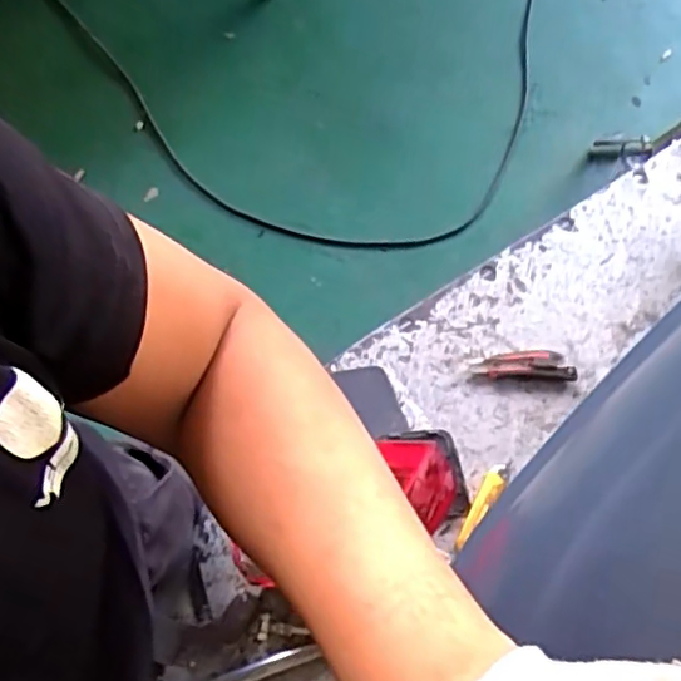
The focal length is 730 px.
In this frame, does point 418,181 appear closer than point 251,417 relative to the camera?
No

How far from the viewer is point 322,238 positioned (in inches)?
64.91

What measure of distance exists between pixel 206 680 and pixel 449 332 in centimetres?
57.6

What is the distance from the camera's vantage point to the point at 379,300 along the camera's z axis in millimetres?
1604

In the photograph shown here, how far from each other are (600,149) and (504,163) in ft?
0.717

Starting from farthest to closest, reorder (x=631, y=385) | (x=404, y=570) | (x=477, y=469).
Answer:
(x=477, y=469), (x=631, y=385), (x=404, y=570)

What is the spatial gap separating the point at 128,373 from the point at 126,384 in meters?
0.015

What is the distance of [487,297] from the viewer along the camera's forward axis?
1.089 metres

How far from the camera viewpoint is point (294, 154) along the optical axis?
1.679 m

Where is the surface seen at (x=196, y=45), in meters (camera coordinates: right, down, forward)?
(-0.334, -0.683, 1.713)

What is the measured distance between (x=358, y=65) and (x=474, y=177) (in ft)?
1.247

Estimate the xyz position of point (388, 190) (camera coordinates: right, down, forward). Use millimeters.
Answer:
(111, -349, 1701)

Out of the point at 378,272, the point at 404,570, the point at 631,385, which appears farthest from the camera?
the point at 378,272

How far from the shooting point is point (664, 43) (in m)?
1.867

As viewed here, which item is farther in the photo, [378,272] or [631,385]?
[378,272]

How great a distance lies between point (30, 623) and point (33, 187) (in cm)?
17.8

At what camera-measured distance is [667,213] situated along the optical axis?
1.134 meters

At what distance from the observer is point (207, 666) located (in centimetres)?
91.8

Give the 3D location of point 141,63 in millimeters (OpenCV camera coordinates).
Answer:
(-459, -638, 1699)

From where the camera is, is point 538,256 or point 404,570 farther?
point 538,256

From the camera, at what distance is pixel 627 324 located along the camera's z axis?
1.084 metres

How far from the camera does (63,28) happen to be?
168.2 cm

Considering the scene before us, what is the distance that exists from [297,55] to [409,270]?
1.904ft
